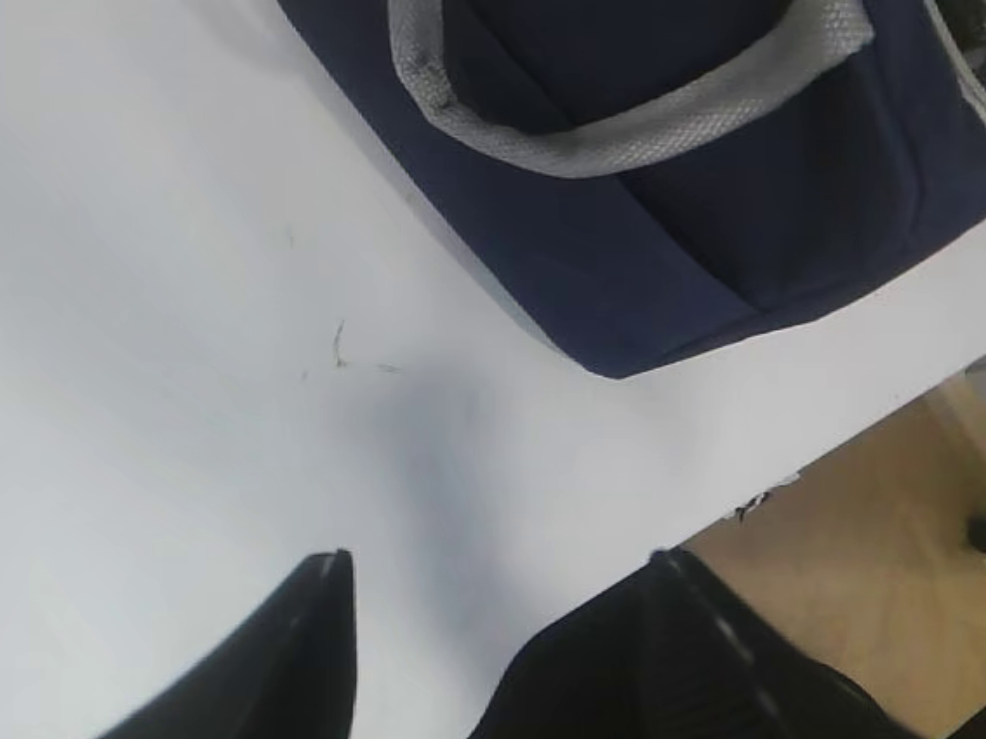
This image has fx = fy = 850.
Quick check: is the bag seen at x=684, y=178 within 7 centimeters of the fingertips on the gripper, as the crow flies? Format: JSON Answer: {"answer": false}
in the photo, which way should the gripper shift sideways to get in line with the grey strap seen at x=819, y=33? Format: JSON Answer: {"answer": "right"}
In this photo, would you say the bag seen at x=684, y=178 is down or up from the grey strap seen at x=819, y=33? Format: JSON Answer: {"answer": "down"}
